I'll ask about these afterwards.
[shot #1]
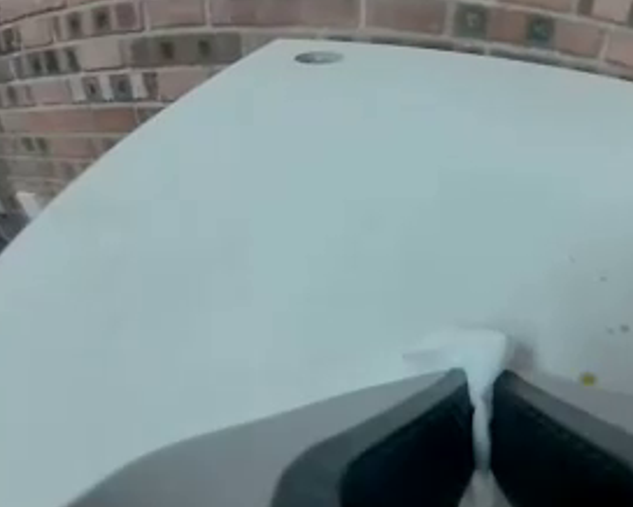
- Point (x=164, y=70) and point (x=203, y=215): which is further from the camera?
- The more distant is point (x=164, y=70).
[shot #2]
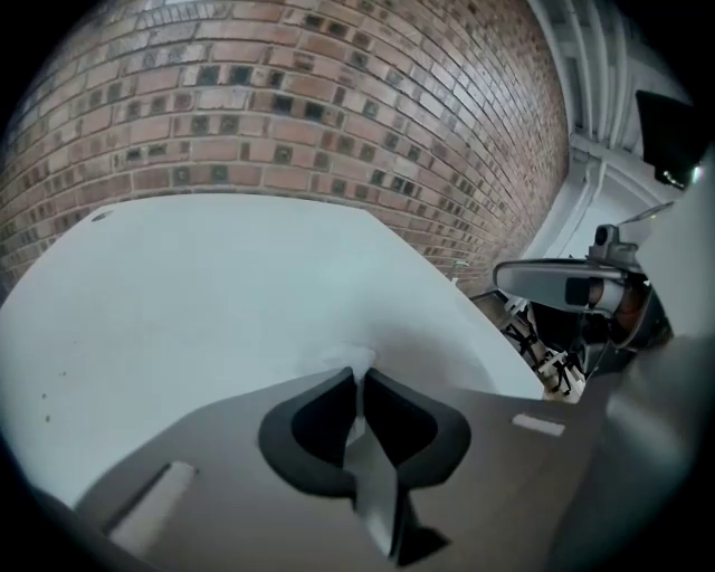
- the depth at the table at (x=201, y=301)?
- Looks like 4.4 inches.
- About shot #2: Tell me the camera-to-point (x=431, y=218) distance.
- Looks like 27.1 inches.
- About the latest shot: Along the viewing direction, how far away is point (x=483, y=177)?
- It's 25.0 inches away.
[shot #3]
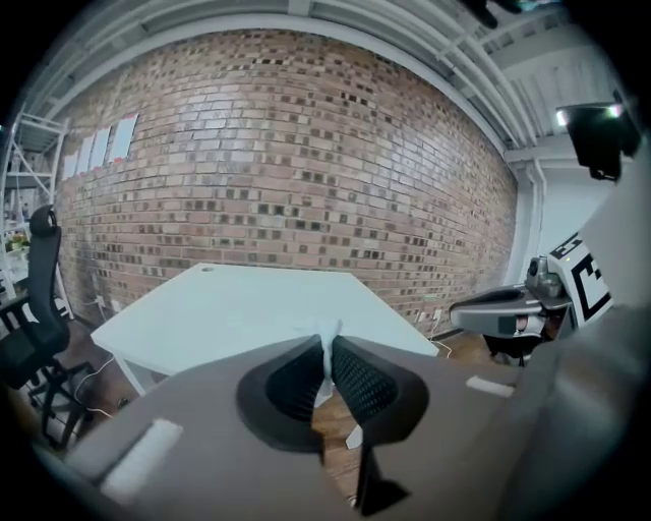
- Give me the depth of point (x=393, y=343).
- Somewhere near 12.4 inches.
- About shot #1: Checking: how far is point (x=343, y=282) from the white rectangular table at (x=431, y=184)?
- Approximately 3.3 inches.
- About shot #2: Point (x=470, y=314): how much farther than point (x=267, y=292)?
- 3.1 inches.
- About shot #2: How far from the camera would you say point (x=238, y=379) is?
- It's about 3.3 inches away.
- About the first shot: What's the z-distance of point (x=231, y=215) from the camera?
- That's 7.6 inches.
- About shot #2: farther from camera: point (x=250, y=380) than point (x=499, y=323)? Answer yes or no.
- no
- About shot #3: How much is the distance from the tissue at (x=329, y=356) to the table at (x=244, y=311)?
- Roughly 13.6 inches in a straight line.
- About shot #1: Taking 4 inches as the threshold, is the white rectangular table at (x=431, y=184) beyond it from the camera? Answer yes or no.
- yes
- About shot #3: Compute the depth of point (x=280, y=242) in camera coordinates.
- Looks like 29.0 inches.
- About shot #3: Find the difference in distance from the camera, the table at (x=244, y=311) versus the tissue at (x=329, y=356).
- About 10.4 inches further away.
